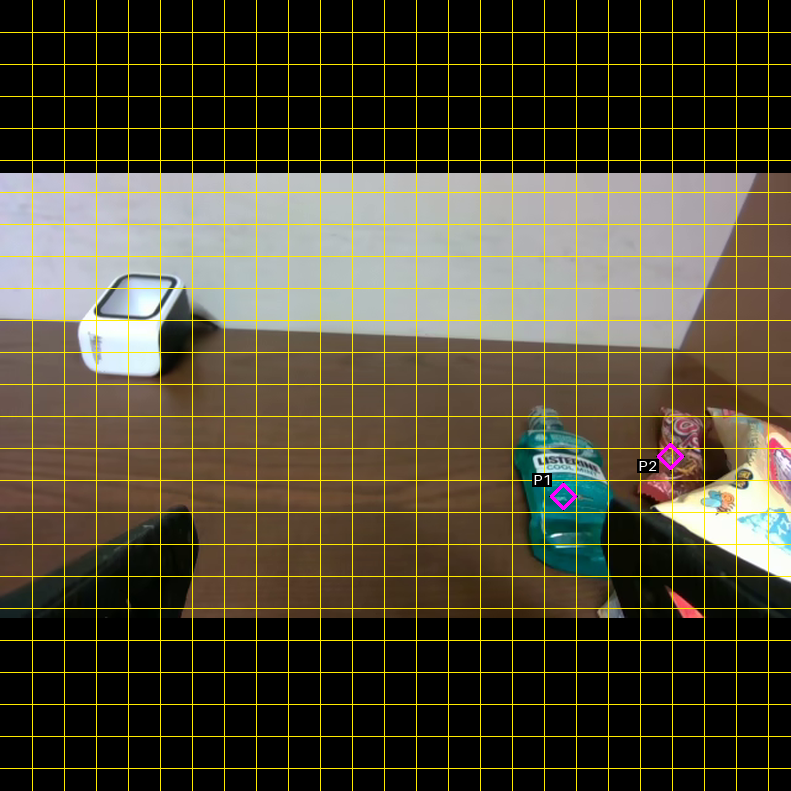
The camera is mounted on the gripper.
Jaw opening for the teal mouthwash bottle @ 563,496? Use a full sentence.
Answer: The real-world width of the teal mouthwash bottle @ 563,496 is close to 67 mm.
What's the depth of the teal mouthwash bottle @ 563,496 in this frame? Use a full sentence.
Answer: The z-distance from the camera to the teal mouthwash bottle @ 563,496 is 301 mm.
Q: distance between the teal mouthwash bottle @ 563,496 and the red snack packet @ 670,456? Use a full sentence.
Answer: The vector from the teal mouthwash bottle @ 563,496 to the red snack packet @ 670,456 has a length of 169 mm.
